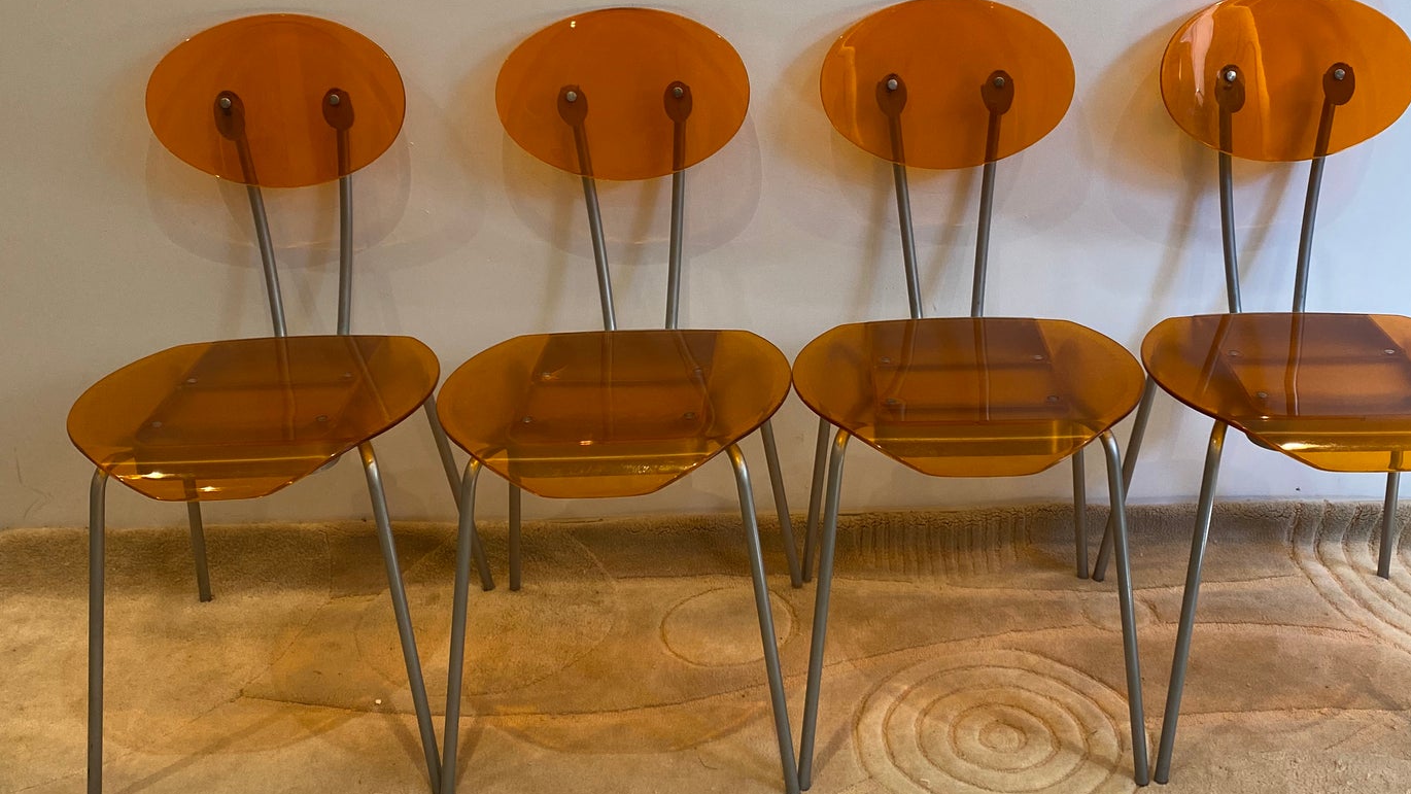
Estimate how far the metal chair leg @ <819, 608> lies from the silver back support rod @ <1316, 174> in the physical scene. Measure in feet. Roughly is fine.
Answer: Roughly 3 feet
